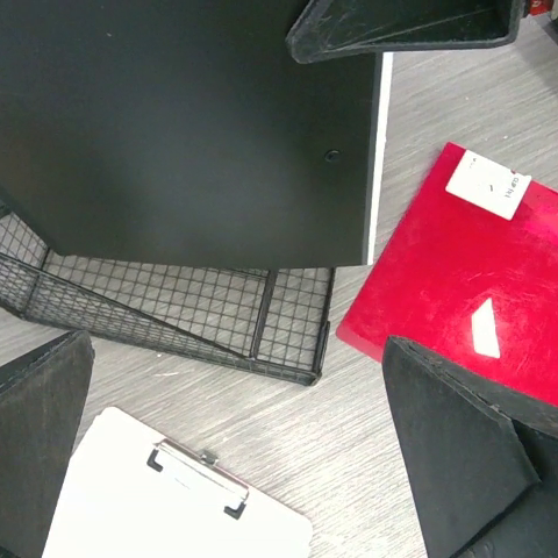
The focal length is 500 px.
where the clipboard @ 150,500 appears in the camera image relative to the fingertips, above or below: below
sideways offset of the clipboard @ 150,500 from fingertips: left: 0.079 m
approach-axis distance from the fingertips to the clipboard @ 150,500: 0.053 m
